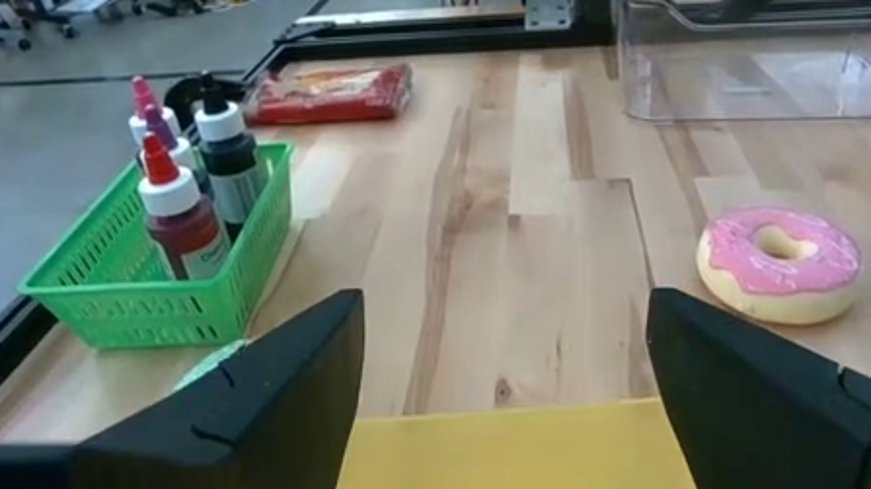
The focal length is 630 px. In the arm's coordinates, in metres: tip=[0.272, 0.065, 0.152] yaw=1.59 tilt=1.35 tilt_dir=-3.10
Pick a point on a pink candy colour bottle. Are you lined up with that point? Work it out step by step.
Pink candy colour bottle: at (182, 223)
Going straight down, the gripper lands: below the picture
Gap right in the picture: about -0.161 m
Gap up in the picture: about 0.182 m
Picture right, in the arm's axes = (cos(yaw), sin(yaw)) = (cos(1.59), sin(1.59)) = (-0.019, 1.000)
Picture up, in the arm's axes = (-sin(yaw), cos(yaw)) = (-1.000, -0.019)
Move = gap right * picture right + gap up * picture up = -0.161 * (-0.019, 1.000) + 0.182 * (-1.000, -0.019) = (-0.179, -0.164) m
Target = tip + move = (0.272, 0.065) + (-0.179, -0.164) = (0.093, -0.099) m
Length of the move = sqrt((-0.179)^2 + (-0.164)^2) = 0.243 m
Lined up (within 0.02 m)? 0.243 >= 0.02, so no
